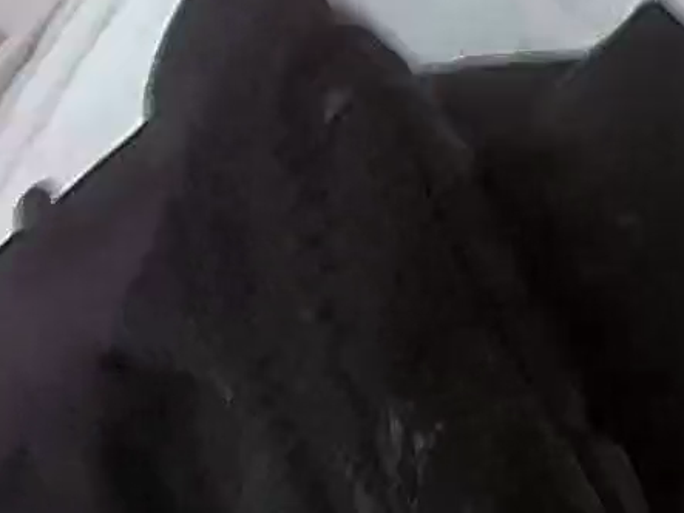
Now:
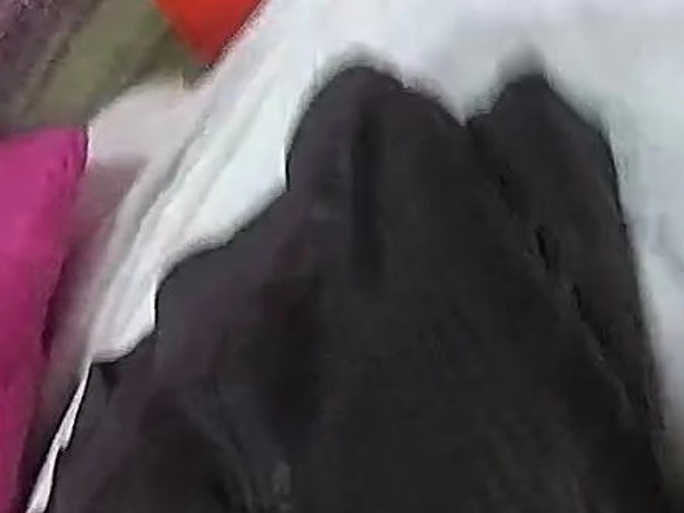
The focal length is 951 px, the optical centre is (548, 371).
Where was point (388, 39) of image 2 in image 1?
out of view
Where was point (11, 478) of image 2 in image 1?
out of view
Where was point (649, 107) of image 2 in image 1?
out of view
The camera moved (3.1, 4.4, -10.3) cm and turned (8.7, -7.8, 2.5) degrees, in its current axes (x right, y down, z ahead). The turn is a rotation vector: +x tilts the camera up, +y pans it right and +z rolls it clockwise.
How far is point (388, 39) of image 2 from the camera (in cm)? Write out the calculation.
Same point in image 1: out of view, so can't triangulate
Depth: about 43.6 cm
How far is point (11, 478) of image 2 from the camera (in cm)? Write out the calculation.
Same point in image 1: out of view, so can't triangulate
Depth: about 59.7 cm
